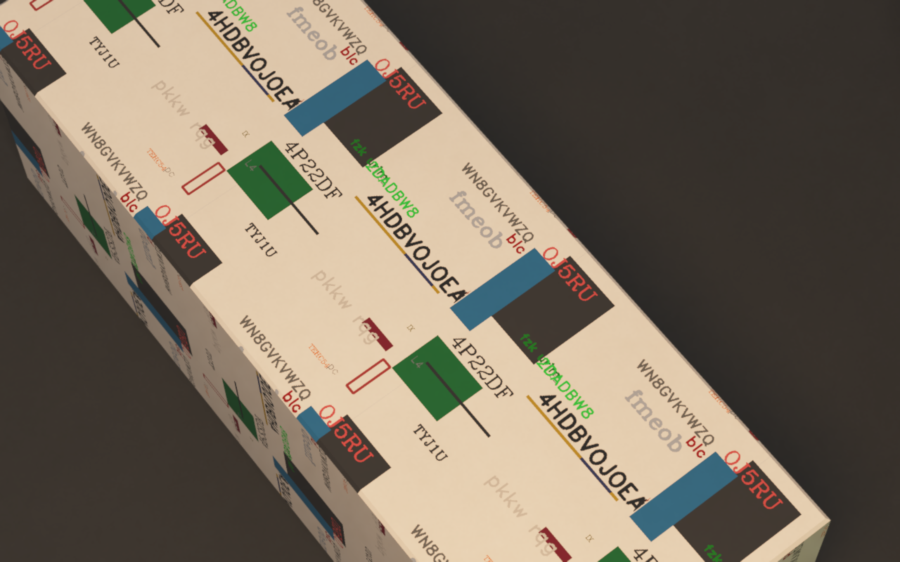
Compute the norm of the vector from the surface at [330, 411] to the surface at [225, 29]. A rough figure will do. Answer: About 9 cm.
Camera distance of the surface at [721, 330]? A rough figure will do. Answer: About 58 cm.
Has the surface at [72, 74] got more than 20 cm of space between it and the camera? Answer yes or no. Answer: Yes.
Can you tell if the surface at [615, 544] is more than 98 cm away from the camera? Answer yes or no. Answer: No.
How far do you reckon the surface at [615, 544] is from the surface at [470, 268]? A rough figure will do. Answer: About 7 cm.
depth of the surface at [521, 505]
A rough figure will do. Answer: About 49 cm.
What distance is the surface at [225, 29] from the camera at? A rough figure will do. Answer: About 53 cm.
